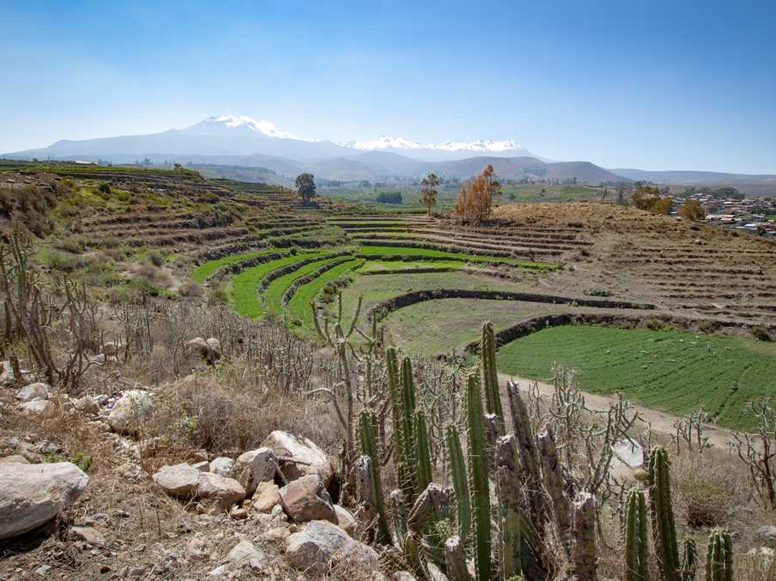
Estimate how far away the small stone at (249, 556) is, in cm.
398.0
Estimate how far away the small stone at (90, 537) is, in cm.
386.7
